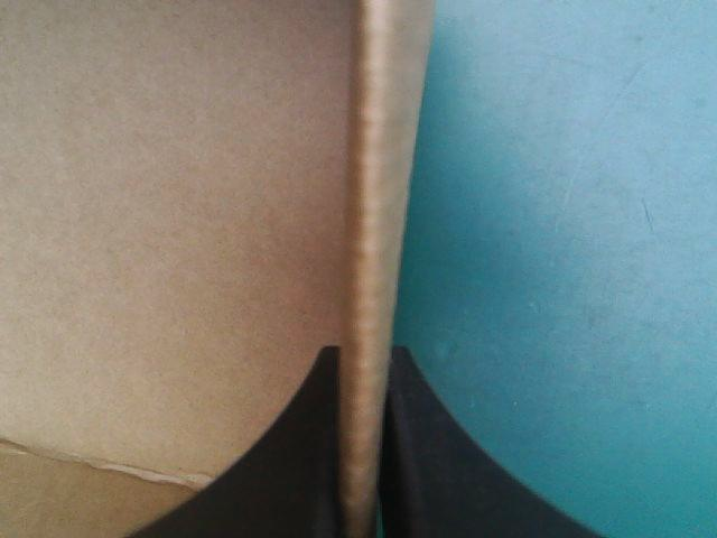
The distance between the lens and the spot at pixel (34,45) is 0.17 meters.
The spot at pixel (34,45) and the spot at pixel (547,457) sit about 0.22 meters from each other.
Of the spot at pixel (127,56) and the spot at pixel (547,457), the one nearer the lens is the spot at pixel (127,56).
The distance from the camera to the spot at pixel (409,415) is 0.09 meters.
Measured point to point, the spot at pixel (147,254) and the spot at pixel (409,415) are 0.12 meters apart.
